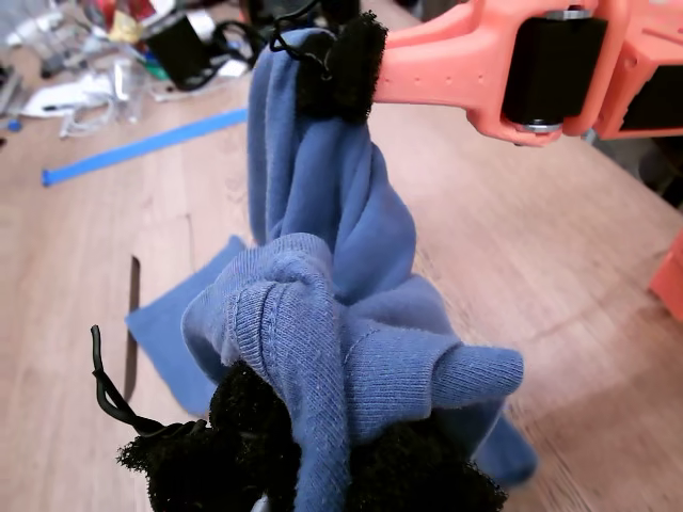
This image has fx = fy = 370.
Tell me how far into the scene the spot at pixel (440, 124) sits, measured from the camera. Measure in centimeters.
61 cm.
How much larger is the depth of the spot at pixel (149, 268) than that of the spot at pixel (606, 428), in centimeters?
21 cm.
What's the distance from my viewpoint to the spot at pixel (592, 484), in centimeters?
29 cm.
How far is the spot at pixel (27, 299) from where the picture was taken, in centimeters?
53 cm.
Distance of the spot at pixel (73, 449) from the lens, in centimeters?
38 cm.
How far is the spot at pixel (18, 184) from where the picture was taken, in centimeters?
73 cm.
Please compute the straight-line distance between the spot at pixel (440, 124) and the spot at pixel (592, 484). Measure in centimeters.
51 cm.
